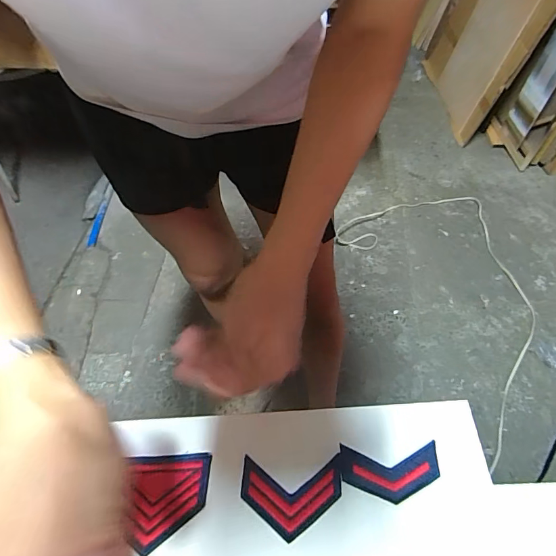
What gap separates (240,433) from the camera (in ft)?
0.972

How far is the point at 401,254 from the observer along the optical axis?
1284mm

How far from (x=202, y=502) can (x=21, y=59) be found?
1108 mm

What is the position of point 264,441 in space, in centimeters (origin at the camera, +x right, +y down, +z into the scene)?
(-0.7, 11.3, 29.2)

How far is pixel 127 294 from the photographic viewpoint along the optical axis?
135.5cm

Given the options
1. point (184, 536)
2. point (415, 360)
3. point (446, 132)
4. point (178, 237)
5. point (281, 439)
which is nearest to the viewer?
point (184, 536)

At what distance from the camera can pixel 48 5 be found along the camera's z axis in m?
0.225

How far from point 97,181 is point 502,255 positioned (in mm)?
1491

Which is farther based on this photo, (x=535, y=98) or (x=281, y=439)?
(x=535, y=98)

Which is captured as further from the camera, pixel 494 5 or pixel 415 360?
pixel 494 5

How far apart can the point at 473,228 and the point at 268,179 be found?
1041mm

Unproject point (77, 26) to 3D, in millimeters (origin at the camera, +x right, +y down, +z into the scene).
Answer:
(-117, -149, 239)

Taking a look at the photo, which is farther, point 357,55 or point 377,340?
point 377,340

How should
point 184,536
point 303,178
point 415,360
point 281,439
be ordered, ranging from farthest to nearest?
point 415,360 > point 303,178 > point 281,439 > point 184,536

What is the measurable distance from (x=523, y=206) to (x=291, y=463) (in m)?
1.456

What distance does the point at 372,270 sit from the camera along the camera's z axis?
4.152 feet

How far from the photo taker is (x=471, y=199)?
1.413 m

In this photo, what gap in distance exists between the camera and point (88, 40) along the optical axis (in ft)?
0.823

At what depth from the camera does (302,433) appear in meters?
0.289

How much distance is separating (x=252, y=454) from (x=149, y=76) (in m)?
0.279

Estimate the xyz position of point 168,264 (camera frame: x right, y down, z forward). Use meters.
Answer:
(-0.351, -0.049, 1.359)

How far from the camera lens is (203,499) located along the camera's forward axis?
271 millimetres

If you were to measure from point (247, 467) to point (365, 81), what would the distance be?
0.310 metres
